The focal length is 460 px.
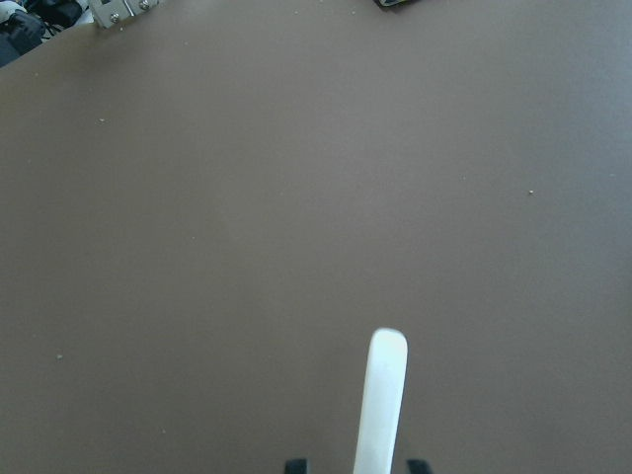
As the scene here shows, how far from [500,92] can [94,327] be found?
339 millimetres

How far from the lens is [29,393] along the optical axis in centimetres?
29.5

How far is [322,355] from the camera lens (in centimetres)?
27.3

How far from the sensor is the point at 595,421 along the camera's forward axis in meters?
0.231

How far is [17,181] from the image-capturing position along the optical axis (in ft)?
1.296

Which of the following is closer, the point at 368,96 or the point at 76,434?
the point at 76,434

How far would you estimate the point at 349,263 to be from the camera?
29.9 cm

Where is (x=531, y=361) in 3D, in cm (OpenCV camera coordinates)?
(11.8, 6.9, 25.0)

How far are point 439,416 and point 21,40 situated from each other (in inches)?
24.10

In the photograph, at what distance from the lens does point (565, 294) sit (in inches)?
10.41

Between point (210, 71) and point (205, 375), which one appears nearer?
point (205, 375)

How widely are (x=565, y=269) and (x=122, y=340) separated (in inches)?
11.10

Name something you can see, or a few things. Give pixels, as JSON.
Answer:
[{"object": "spoon handle", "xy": [380, 405]}]

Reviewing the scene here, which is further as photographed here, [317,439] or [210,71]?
[210,71]

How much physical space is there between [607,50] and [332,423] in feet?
1.113

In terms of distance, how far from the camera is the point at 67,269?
33.9cm

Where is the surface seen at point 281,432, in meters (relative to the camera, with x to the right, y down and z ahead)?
(-0.020, 0.110, 0.256)

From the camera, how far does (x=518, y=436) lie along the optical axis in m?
0.234
